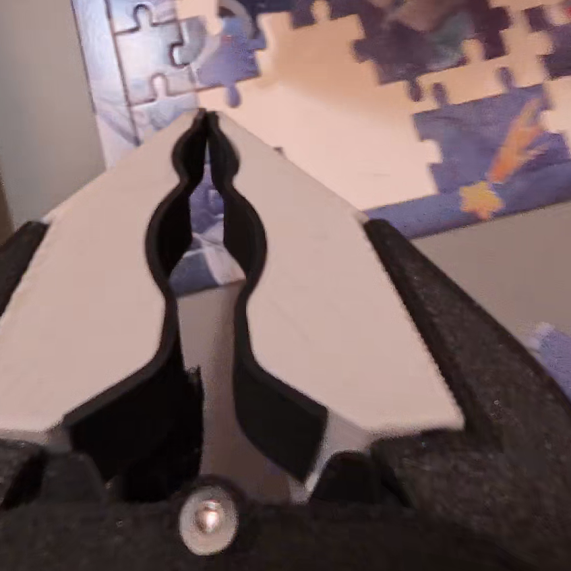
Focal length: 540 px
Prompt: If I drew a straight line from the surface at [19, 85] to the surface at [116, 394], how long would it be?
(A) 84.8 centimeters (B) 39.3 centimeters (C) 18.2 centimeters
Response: (C)

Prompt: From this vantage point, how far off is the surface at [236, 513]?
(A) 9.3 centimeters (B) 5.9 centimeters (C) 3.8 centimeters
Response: (B)

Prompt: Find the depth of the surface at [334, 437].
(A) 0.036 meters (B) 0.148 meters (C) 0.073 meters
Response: (C)

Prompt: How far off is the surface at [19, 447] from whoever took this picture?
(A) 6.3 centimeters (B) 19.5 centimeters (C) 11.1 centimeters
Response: (A)

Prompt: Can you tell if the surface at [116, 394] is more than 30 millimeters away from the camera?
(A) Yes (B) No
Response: (A)

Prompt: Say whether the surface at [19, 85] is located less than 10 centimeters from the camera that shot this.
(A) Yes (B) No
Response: (B)

